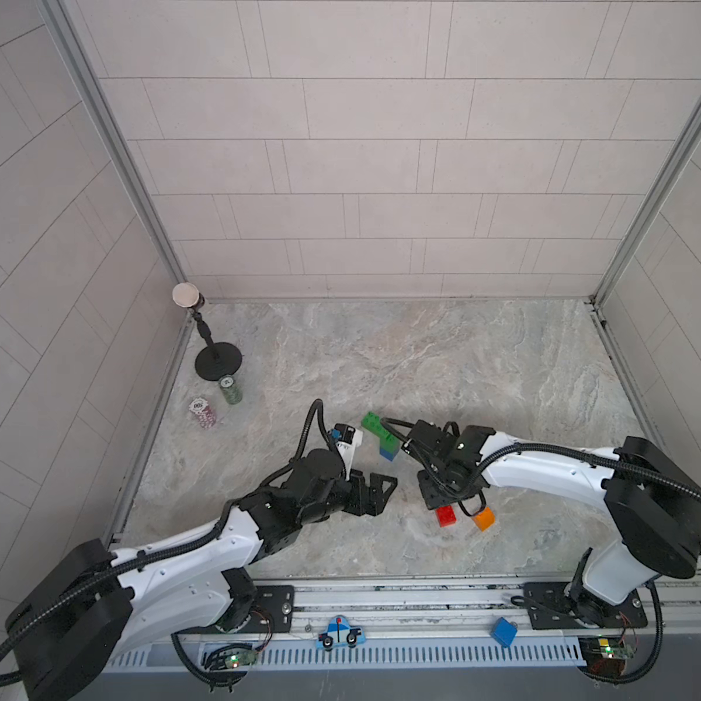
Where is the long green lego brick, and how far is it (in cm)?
(370, 419), 87.1 cm
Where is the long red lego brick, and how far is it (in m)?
(446, 517), 0.821 m
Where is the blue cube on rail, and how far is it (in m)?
(503, 631), 0.700 m
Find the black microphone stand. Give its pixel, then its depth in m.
(221, 361), 1.060 m
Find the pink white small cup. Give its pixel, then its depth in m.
(205, 416), 0.924 m
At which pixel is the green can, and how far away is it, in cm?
(233, 392), 96.4 cm
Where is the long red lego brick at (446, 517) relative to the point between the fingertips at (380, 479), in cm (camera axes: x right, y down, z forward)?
12.6, 7.7, 1.6
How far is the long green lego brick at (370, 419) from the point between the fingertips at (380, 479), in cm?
12.1
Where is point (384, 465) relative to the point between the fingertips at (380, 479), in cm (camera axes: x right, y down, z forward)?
0.8, 0.3, 9.6
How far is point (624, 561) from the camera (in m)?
0.544
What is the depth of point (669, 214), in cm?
97.9
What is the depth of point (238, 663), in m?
0.671
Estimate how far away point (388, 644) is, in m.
0.705
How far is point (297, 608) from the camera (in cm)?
74.2
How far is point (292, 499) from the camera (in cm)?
62.2
